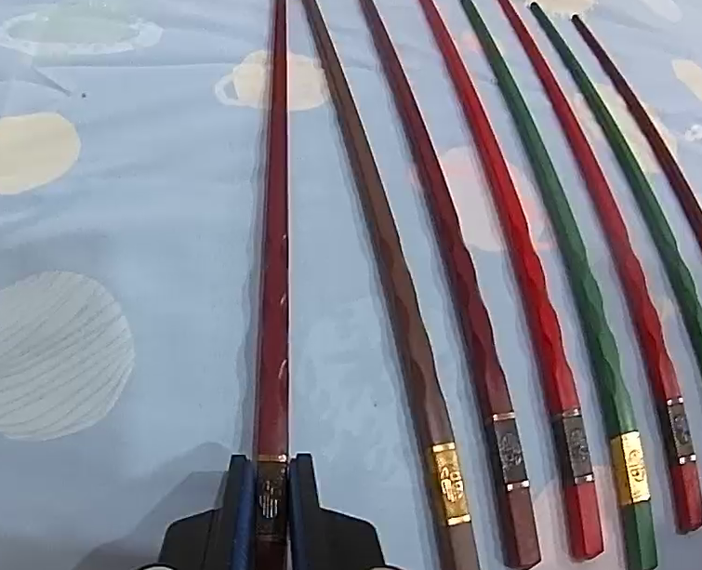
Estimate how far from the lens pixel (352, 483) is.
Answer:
roughly 5.1in
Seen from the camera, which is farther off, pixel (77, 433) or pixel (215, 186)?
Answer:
pixel (215, 186)
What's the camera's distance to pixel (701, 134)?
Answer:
roughly 9.3in
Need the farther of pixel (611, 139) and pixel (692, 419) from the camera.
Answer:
pixel (611, 139)
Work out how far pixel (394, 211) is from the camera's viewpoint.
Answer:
roughly 6.8in
